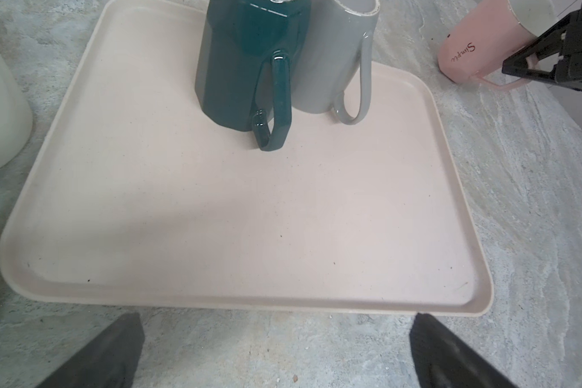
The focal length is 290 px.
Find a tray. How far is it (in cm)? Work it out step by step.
Pixel: (323, 223)
Endpoints: (42, 146), (453, 162)
Apparent size = √((453 − 42)² + (162 − 146)²) = 411 px
Actual size ≈ 39.0 cm
Distance from the camera = focal length × actual size / apparent size = 290 × 39.0 / 411 = 27.5 cm
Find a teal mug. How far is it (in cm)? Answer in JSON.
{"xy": [253, 38], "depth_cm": 19.2}
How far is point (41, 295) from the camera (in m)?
0.167
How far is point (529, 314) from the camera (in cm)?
28.0
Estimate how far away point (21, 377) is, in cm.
15.5
